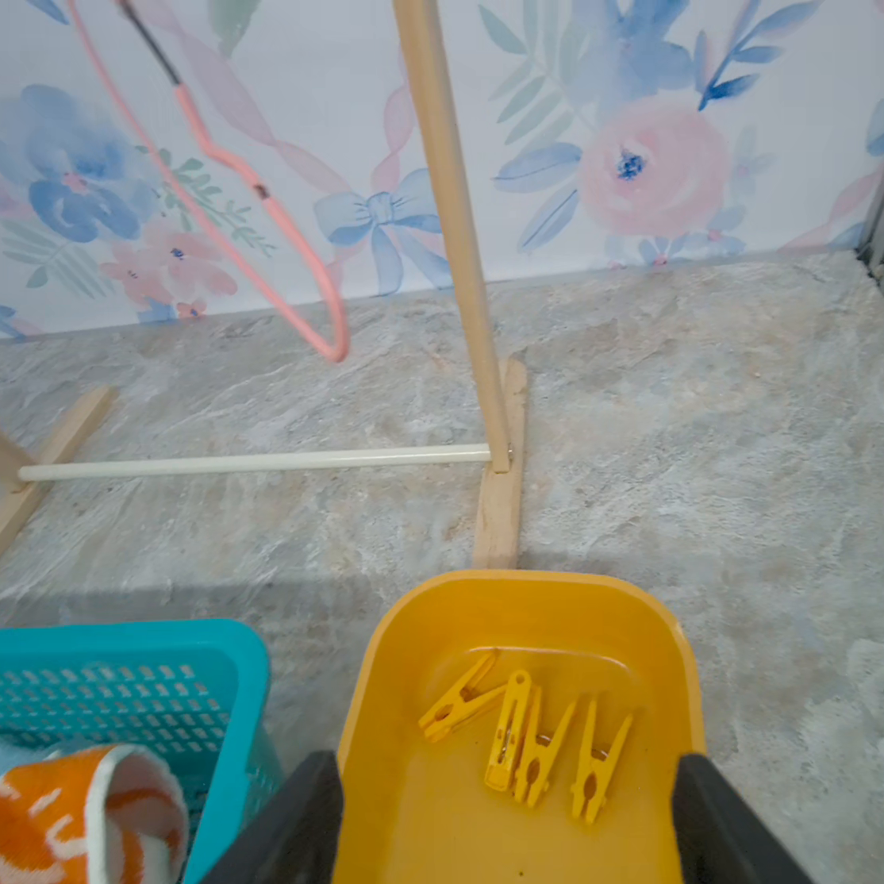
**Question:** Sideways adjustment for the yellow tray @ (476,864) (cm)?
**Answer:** left: 2.3 cm

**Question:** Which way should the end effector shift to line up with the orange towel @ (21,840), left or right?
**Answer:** left

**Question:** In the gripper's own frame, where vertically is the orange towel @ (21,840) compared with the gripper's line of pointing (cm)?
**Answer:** down: 13.0 cm

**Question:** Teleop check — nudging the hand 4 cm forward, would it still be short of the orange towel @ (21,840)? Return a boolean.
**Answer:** true

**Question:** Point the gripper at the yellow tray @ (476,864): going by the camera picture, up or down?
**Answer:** down

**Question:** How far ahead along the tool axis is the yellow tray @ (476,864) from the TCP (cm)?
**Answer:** 9.6 cm

